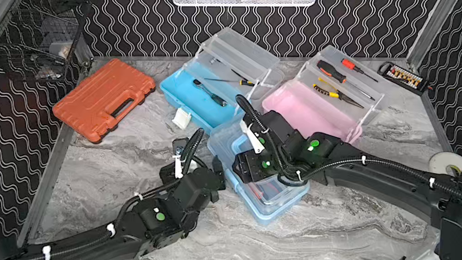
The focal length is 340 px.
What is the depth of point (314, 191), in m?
0.92
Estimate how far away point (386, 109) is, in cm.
107.2
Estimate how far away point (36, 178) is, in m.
0.97
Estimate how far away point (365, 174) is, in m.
0.53
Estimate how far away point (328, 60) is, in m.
1.05
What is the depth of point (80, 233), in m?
0.51
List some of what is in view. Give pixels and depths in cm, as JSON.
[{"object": "black orange screwdriver", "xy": [329, 70], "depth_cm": 102.3}, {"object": "black bit set case", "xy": [408, 78], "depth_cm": 114.8}, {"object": "red tool case", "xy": [92, 109], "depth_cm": 102.7}, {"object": "red small screwdriver", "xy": [350, 64], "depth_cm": 104.7}]
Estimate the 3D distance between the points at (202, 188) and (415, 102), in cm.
83.4
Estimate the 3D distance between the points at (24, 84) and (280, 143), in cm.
70.8
